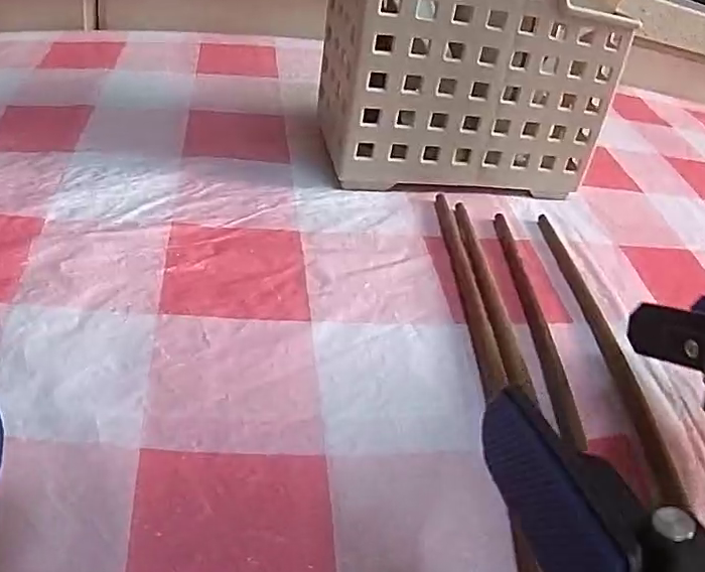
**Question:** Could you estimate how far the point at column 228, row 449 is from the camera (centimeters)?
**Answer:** 18cm.

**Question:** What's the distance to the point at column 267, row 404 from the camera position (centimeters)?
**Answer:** The point at column 267, row 404 sits about 20cm away.

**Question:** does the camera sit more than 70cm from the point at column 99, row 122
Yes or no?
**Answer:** No

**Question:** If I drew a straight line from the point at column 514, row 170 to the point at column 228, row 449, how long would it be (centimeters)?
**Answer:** Looks like 21cm.

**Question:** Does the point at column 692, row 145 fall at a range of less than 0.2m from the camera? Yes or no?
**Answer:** No

